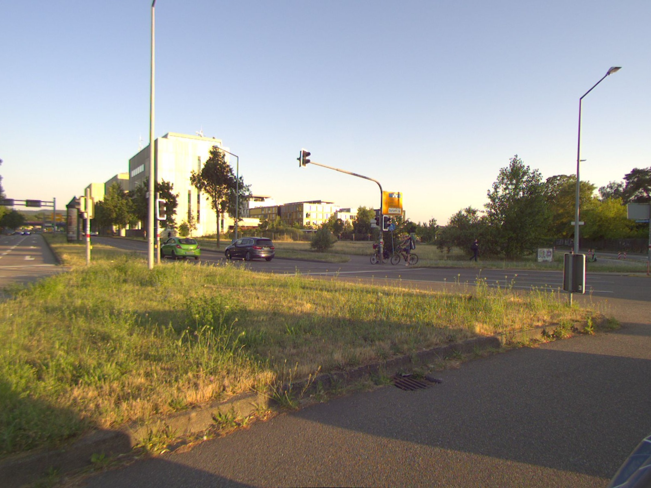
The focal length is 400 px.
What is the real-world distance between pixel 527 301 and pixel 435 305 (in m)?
2.17

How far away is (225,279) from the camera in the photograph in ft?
37.6

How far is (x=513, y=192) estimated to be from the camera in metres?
31.0

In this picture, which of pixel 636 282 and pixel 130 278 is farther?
pixel 636 282

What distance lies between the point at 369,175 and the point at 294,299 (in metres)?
18.2

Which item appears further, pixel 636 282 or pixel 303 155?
pixel 303 155

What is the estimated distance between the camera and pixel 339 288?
9.73 metres

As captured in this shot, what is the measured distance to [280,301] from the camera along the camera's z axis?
806cm

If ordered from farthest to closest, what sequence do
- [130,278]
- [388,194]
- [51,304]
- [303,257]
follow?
[303,257], [388,194], [130,278], [51,304]

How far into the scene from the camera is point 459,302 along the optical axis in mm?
7872

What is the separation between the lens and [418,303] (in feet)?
25.7

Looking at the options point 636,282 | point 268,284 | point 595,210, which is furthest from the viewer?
point 595,210

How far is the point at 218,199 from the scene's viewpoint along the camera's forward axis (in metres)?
44.9

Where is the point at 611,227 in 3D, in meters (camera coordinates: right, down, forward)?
(46.81, -2.60, 65.38)

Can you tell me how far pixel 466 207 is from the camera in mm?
31666

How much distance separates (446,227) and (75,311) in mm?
30349

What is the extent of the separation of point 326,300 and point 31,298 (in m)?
5.81

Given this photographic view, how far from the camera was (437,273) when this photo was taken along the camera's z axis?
1868cm

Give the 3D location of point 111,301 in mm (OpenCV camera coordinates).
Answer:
(-3935, 1014, 7502)

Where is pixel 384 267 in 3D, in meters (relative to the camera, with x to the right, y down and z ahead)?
(3.31, 1.25, 22.47)

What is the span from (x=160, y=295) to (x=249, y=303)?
208cm

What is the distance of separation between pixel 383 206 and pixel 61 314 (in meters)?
21.4

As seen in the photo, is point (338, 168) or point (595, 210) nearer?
point (338, 168)
